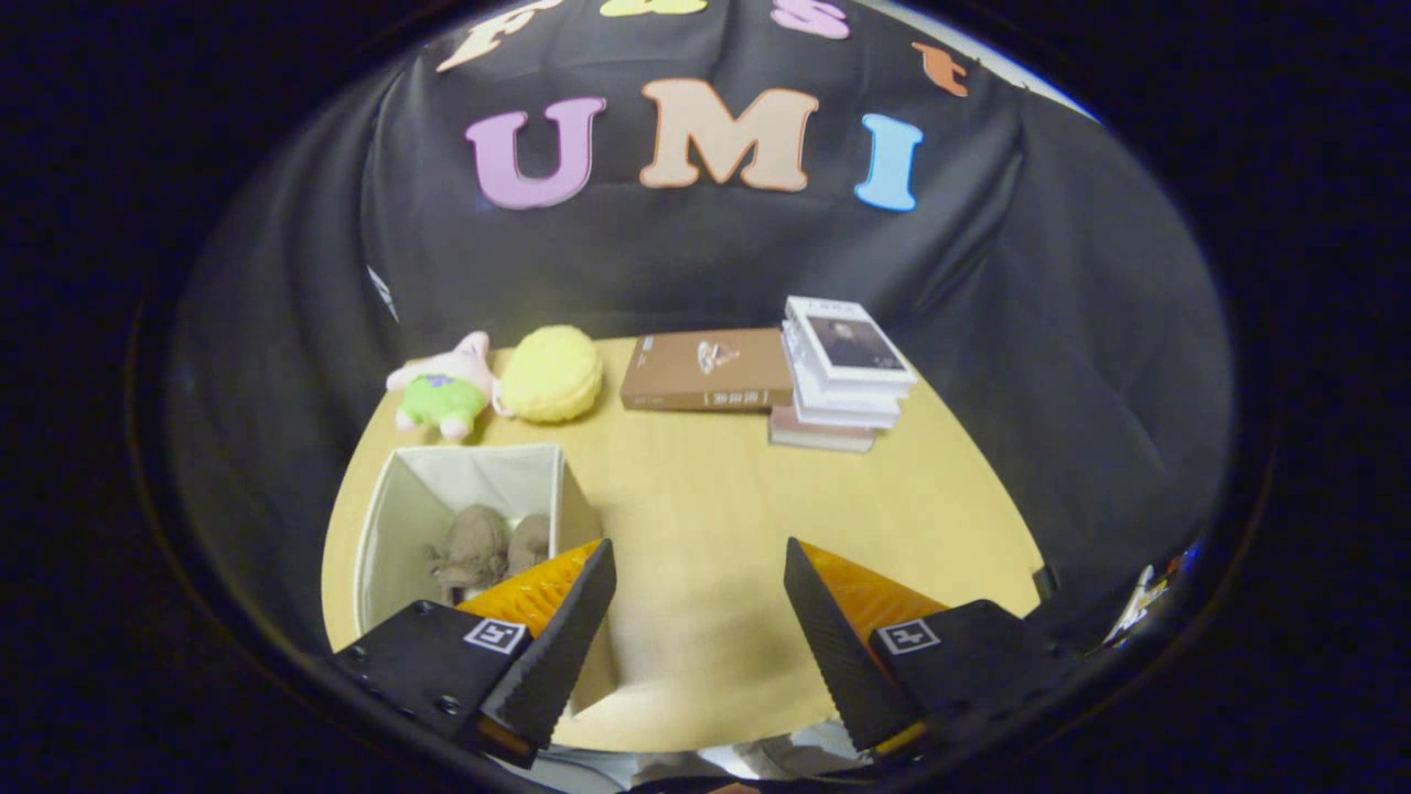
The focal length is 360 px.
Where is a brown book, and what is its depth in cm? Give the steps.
Location: (698, 371)
Edge pixels: (627, 374), (789, 368)
Size in the image = √((789 - 627)² + (374 - 368)²) = 162 px
True size ≈ 26.1 cm
Depth = focal length · true size / size in the image = 360 · 26.1 / 162 = 58.0 cm
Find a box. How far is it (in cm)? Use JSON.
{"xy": [438, 481], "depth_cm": 31.3}
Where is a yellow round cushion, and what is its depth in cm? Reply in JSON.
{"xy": [551, 382], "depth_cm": 48.1}
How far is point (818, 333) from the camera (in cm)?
60.3
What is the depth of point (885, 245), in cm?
72.7
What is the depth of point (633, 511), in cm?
42.4
